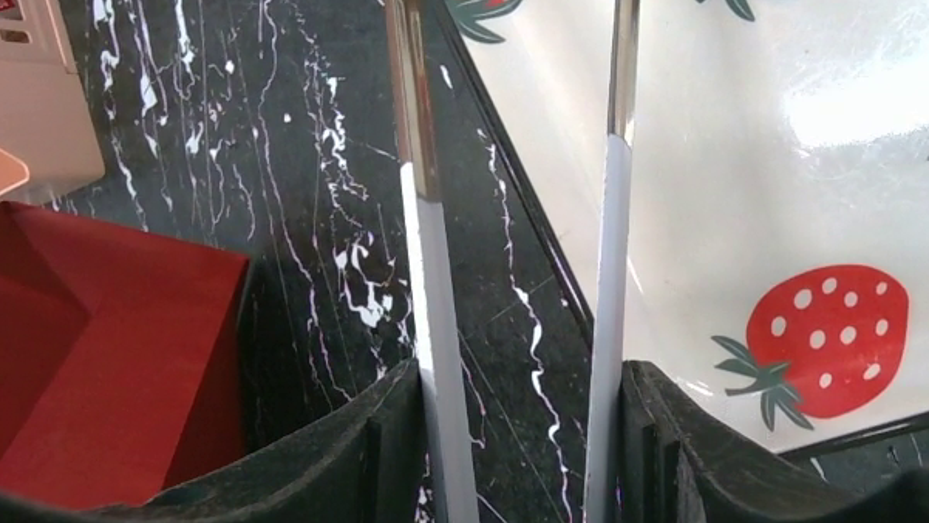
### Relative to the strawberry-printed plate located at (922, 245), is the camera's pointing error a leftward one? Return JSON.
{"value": "yes"}

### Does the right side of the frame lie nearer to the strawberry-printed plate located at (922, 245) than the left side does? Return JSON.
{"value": "yes"}

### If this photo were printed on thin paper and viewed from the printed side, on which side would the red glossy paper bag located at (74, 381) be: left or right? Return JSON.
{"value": "left"}

